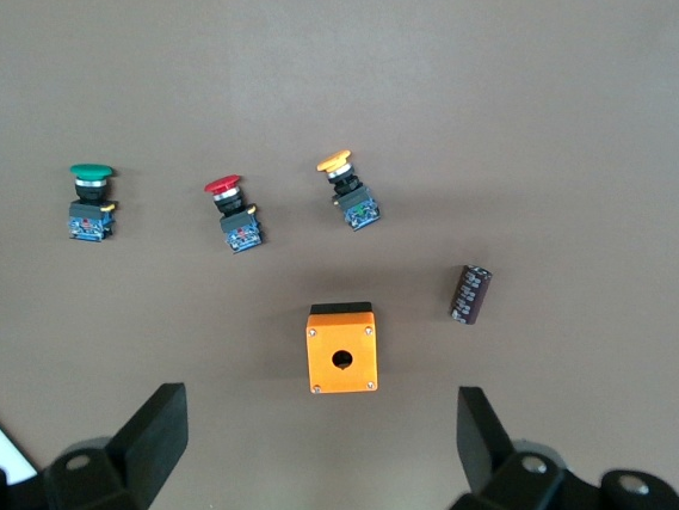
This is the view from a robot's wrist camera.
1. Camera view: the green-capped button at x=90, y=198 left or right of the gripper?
left
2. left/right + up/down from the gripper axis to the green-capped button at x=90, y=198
10.6 inches to the left, then 2.2 inches up
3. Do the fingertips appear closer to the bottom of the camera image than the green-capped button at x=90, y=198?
yes
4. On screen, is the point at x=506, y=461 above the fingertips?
no
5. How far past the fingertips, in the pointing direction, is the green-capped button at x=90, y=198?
approx. 13.1 inches
